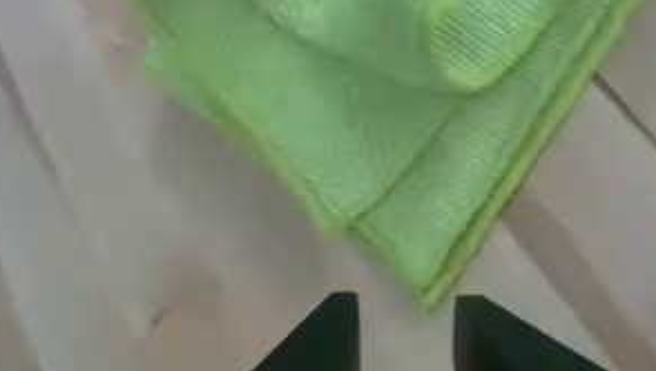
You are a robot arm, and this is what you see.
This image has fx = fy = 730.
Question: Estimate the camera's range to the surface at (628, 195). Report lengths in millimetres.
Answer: 187 millimetres.

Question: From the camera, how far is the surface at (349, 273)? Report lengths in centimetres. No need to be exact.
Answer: 22 centimetres.

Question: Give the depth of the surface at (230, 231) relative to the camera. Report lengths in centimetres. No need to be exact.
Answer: 25 centimetres.

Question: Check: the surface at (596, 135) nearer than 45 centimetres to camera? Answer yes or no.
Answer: Yes.

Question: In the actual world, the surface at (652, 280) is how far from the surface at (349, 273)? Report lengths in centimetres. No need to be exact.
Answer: 9 centimetres.

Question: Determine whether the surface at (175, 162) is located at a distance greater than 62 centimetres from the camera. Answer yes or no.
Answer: No.

